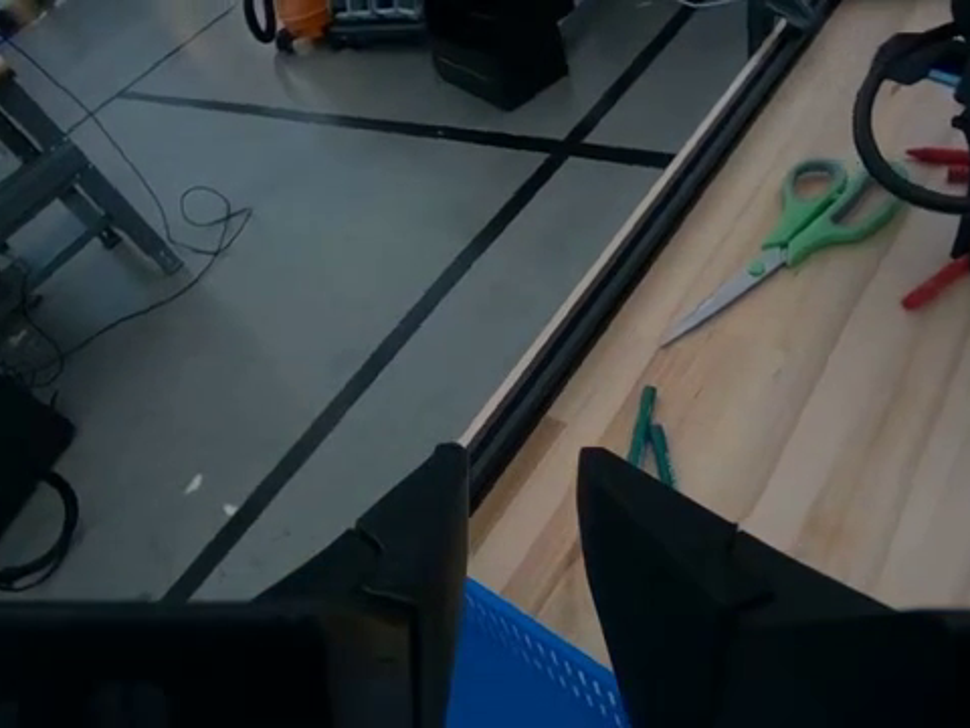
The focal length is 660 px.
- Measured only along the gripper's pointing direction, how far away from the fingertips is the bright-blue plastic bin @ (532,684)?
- around 142 millimetres
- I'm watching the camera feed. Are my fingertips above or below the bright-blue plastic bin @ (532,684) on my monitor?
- above
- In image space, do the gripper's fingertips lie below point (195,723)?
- no
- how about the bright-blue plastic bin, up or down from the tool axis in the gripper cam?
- down
